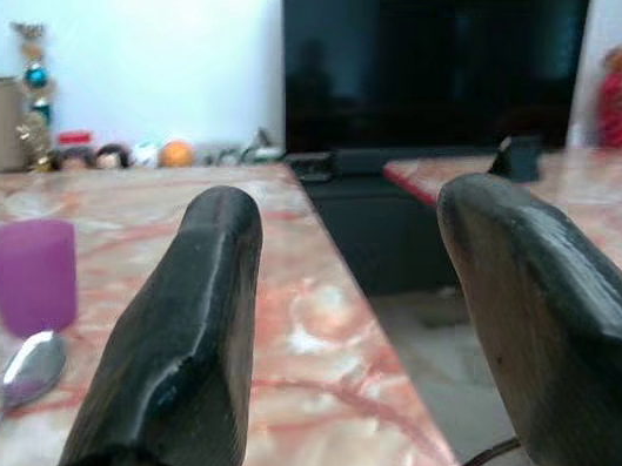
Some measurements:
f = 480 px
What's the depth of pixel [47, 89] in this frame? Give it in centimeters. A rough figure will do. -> 139 cm
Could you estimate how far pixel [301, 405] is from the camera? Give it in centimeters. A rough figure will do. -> 29 cm
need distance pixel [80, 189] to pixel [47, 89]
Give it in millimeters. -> 817 mm
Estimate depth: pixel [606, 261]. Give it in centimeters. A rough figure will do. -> 7 cm
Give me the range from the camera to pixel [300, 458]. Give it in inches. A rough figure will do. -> 10 in
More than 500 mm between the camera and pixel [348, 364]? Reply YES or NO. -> NO
